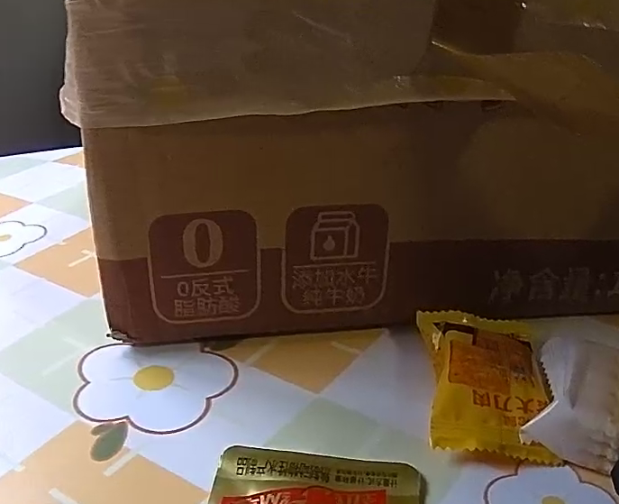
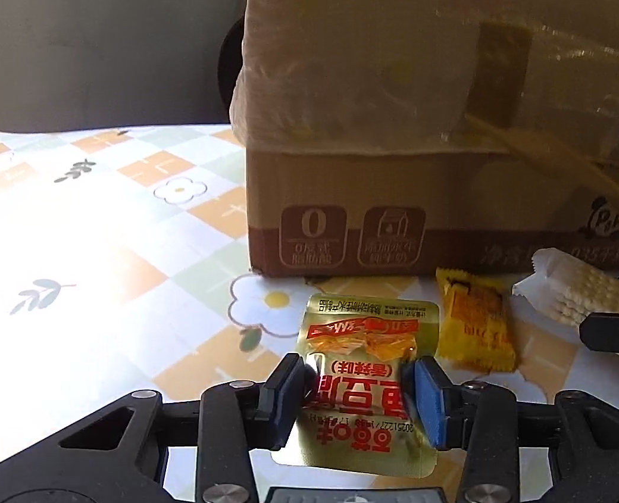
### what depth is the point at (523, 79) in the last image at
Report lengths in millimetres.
Approximately 189 mm

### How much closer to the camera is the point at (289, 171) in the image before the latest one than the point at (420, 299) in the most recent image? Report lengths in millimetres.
44 mm

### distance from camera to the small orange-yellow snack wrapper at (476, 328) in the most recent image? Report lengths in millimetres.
Approximately 224 mm

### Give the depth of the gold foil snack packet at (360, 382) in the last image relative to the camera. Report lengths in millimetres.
Approximately 139 mm

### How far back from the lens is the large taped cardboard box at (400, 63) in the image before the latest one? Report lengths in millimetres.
Approximately 198 mm

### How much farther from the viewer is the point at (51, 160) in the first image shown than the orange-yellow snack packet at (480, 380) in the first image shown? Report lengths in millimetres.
Approximately 214 mm

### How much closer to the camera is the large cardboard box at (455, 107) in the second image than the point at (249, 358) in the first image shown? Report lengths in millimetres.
35 mm

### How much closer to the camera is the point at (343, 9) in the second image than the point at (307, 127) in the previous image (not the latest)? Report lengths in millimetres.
37 mm

